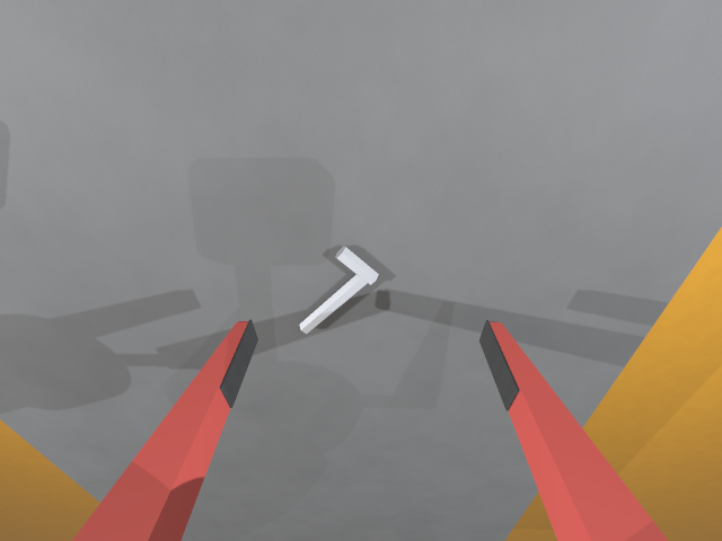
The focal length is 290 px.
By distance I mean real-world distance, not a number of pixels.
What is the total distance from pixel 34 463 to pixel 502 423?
2.749 meters

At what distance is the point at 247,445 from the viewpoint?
28.3 cm

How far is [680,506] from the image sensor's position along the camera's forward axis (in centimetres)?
178.6

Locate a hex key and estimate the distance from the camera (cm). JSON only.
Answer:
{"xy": [344, 291], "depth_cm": 17.1}

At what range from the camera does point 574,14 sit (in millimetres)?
108

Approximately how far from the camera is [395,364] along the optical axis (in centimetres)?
21.4

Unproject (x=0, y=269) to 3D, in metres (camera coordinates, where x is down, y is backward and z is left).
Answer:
(0.000, -0.179, 0.219)

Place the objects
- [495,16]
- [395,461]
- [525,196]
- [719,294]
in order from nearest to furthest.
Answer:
[495,16] → [525,196] → [395,461] → [719,294]

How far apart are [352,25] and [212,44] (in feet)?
0.182

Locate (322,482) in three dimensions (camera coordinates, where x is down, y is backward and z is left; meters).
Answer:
(0.232, -0.322, 0.042)

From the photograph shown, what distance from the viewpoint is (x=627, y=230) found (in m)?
0.153

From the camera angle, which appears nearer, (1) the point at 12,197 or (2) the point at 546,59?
(2) the point at 546,59

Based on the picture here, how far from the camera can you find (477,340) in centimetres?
19.9

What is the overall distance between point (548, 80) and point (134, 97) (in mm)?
174

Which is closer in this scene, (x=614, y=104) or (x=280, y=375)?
(x=614, y=104)

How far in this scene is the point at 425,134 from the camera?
0.430ft

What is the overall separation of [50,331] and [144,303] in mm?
84

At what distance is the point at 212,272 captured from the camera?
0.575 ft
